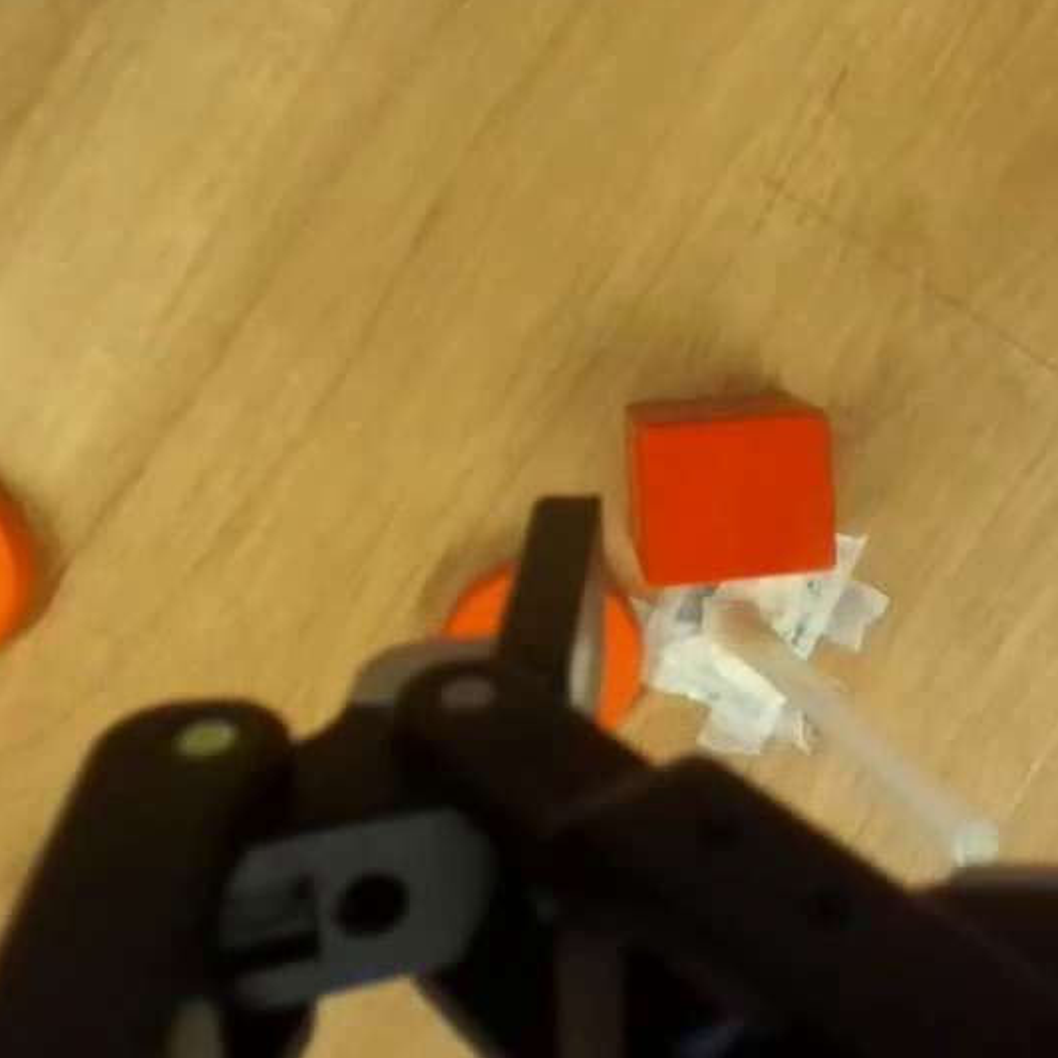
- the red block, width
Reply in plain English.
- Probably around 3.4 cm.
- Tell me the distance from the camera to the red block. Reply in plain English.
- I'd say 24.2 cm.
